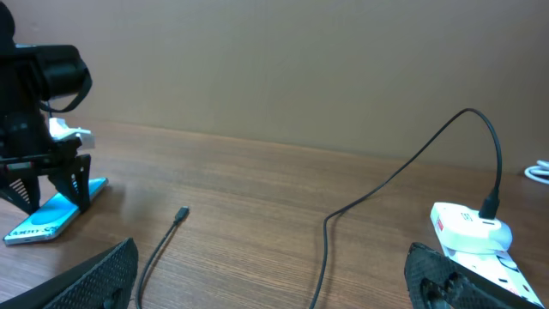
Is the target, the white adapter at [469, 234], left or right of where the fingers are?
[1] left
[2] right
Answer:
2
How far does the hand have to reach forward to get level with the phone at [45, 224]?
[1] 218 millimeters
[2] 395 millimeters
[3] 715 millimeters
Answer:
1
Along the approach vector, what's the offset from the TCP to the white adapter at [469, 234]?
[1] 101 millimeters
[2] 170 millimeters
Answer:
2
is the gripper right of the phone at [45, 224]
[1] No
[2] Yes
Answer:
2
